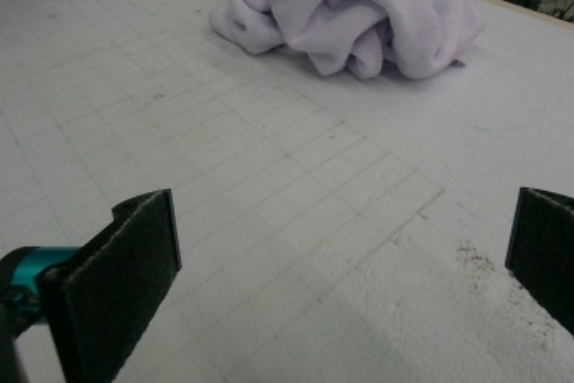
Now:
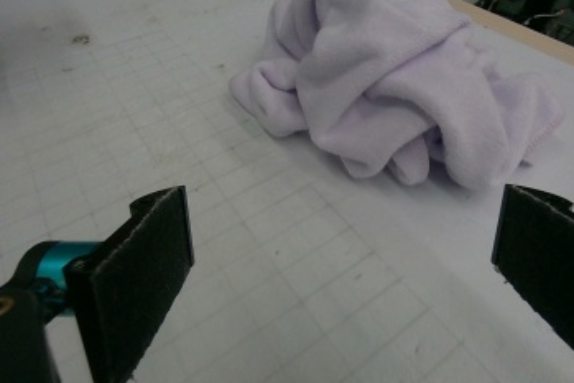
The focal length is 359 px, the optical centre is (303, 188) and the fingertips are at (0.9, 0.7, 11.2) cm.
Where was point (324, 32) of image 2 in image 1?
out of view
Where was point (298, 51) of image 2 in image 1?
out of view
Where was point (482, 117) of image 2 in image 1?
[420, 6]
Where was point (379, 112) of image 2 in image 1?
[339, 15]
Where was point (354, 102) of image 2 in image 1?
[319, 7]
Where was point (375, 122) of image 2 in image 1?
[337, 20]
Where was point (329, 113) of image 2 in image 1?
[299, 15]
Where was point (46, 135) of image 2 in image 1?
[41, 62]
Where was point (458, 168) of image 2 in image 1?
[404, 50]
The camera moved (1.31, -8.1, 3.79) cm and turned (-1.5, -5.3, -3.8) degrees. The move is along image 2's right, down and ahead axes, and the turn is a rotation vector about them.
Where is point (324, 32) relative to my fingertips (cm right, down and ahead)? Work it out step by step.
Same point in image 1: out of view, so can't triangulate
Estimated depth ≈ 20.7 cm
Right of the camera = (x - centre x) × depth / focal length = (324 - 303) × 20.7 / 359 = 1.2 cm
Down from the camera = (y - centre y) × depth / focal length = (32 - 188) × 20.7 / 359 = -9.0 cm
Offset = (right, down, depth) - fingertips = (1.2, -9.0, 20.7) - (0.9, 0.7, 11.2) = (0.3, -9.7, 9.5) cm
Is that point where the fingertips would close? no
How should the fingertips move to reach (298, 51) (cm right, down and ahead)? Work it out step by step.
Same point in image 1: out of view, so can't triangulate
Estimated depth ≈ 26.1 cm
Right of the camera = (x - centre x) × depth / focal length = (298 - 303) × 26.1 / 359 = -0.4 cm
Down from the camera = (y - centre y) × depth / focal length = (51 - 188) × 26.1 / 359 = -10.0 cm
Offset = (right, down, depth) - fingertips = (-0.4, -10.0, 26.1) - (0.9, 0.7, 11.2) = (-1.3, -10.7, 14.9) cm
Is that point where the fingertips would close? no
